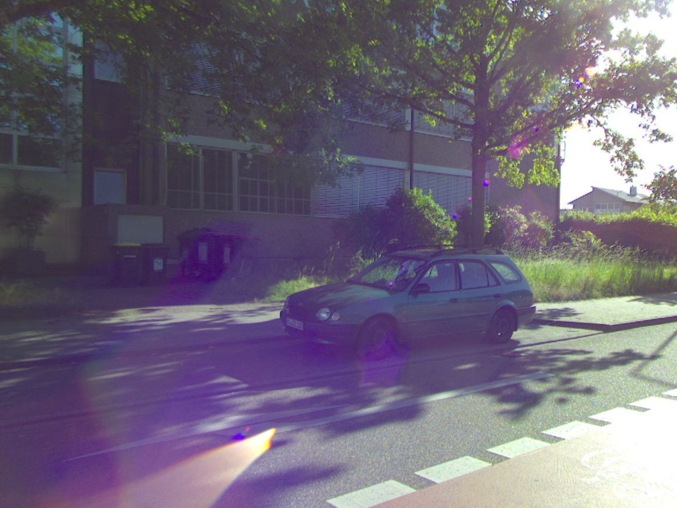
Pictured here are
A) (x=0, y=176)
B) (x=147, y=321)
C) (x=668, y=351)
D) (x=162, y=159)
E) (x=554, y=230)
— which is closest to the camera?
(x=668, y=351)

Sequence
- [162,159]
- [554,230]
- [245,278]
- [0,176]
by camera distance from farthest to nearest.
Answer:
[554,230] → [162,159] → [0,176] → [245,278]

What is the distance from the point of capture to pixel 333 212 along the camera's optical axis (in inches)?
914

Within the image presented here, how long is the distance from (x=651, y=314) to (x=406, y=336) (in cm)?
659

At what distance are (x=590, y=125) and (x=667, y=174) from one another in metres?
7.74

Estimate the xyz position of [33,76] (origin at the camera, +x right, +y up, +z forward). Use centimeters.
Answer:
(-308, 175, 646)

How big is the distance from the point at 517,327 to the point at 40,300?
8111 mm

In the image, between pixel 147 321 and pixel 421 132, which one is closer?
pixel 147 321

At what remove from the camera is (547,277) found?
15.4 metres

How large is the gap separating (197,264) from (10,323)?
28.5 ft

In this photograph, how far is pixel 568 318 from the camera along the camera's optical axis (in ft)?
35.7

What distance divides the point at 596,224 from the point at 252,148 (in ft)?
79.5

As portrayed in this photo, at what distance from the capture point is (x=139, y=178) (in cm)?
1968

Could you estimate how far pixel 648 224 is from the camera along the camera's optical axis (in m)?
26.0

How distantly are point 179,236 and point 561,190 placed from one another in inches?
836

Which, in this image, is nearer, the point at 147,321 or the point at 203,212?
the point at 147,321

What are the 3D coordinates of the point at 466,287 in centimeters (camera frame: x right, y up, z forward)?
(195, -48, 869)

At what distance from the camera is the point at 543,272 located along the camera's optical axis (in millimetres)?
15682

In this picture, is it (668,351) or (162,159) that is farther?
(162,159)

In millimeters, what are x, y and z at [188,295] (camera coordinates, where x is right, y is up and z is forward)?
(-3126, -855, 13026)

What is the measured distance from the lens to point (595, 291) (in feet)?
50.0

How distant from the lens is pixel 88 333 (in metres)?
8.68

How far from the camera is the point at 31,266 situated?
15.6 metres
